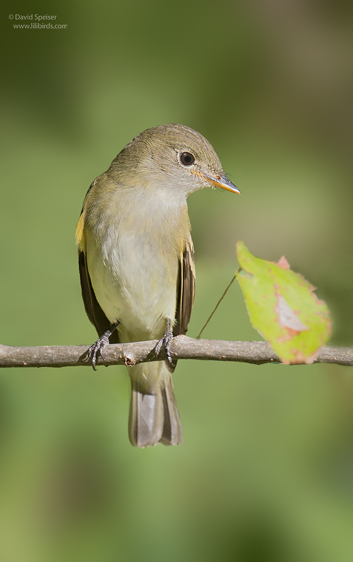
Is pixel x=142, y=78 set back farther from the camera than the small olive bird at x=145, y=262? (yes/no)
Yes
Measure pixel x=56, y=317 to the small olive bird at x=145, y=262, straight line. Give it in millimetres. Tell me briefly.
roughly 63 mm
Find the distance between pixel x=47, y=52 and the camera. Give it in millimetres. Answer in a sentence.
The depth is 305 mm.
What's the z-distance of pixel x=56, y=317 from the camera (millimetres)? Tell me briefly.
Estimated at 307 mm.
Could you estimate how far pixel x=175, y=21 is from the camera (millimetres)? Answer in a sentence.
I'd estimate 304 mm.
What's the spatial distance between pixel x=47, y=52 and pixel x=175, y=21 (millimetres)? Tell me briefly.
58 mm
